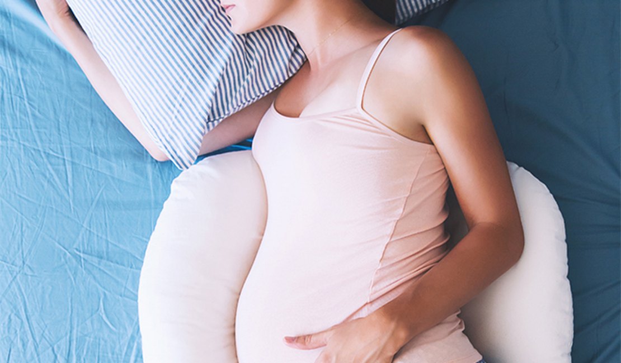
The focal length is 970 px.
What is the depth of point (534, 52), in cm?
160.4
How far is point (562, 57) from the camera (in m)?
1.589
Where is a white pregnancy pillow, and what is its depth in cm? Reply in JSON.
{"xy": [231, 243], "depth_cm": 151.9}
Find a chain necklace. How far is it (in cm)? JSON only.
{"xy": [329, 36], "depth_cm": 148.4}
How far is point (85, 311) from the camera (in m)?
1.566
